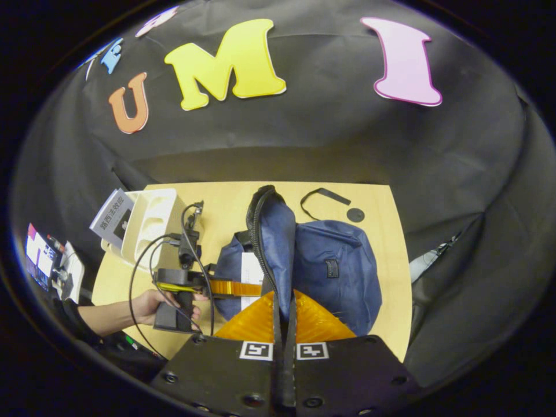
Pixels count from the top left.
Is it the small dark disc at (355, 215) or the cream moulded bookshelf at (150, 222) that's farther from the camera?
the small dark disc
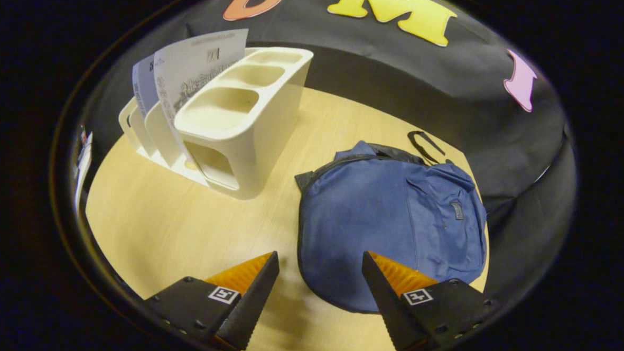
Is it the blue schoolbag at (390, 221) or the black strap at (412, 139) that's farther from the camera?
the black strap
